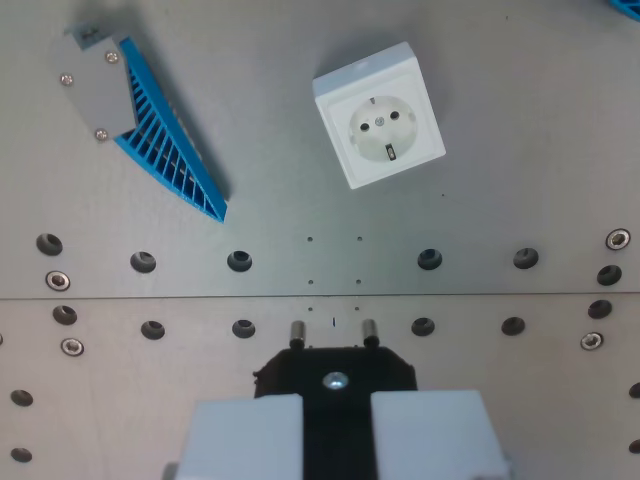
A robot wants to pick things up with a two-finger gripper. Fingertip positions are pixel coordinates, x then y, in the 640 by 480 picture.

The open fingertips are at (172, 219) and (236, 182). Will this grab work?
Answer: No

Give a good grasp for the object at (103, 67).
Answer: [[108, 147], [191, 109]]

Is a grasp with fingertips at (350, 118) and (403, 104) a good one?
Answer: No

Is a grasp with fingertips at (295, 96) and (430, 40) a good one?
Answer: Yes

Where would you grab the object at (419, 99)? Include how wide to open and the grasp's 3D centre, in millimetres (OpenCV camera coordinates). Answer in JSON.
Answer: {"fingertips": [[315, 136], [441, 88]], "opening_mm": 83, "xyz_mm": [34, -82, 376]}

